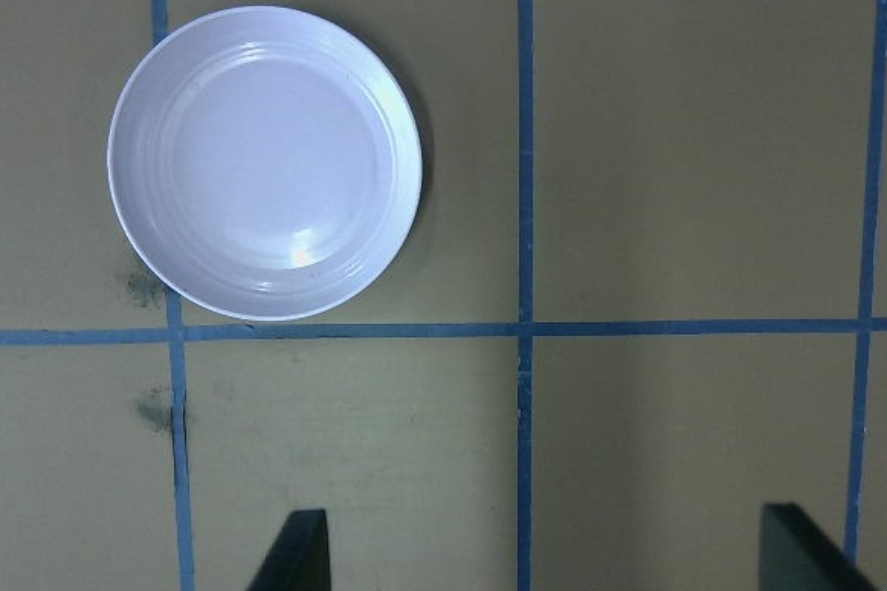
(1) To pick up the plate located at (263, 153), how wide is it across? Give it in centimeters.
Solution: 20 cm
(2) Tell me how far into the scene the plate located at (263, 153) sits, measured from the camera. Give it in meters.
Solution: 0.47 m
